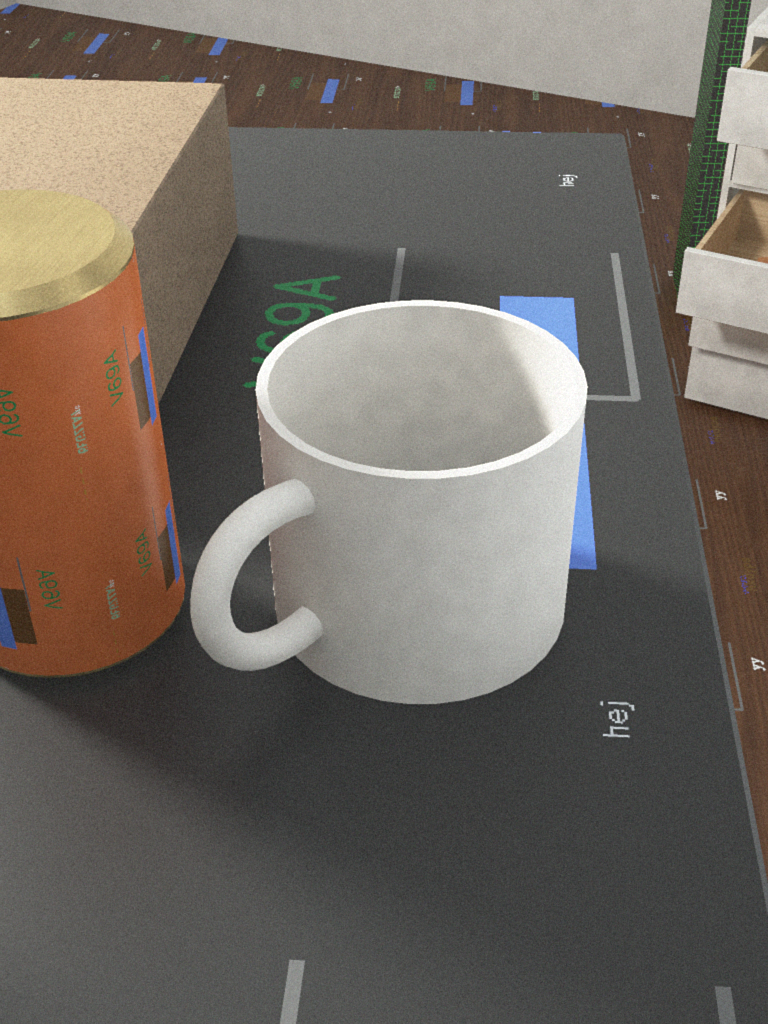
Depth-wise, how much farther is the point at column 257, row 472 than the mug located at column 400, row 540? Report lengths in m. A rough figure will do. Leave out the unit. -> 0.12
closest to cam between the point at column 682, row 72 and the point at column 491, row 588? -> point at column 491, row 588
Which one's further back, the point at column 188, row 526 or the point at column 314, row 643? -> point at column 188, row 526
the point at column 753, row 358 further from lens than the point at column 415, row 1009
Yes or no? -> yes
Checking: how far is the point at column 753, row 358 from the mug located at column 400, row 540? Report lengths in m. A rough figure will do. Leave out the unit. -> 1.69
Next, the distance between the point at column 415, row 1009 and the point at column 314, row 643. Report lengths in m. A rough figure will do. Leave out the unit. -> 0.11
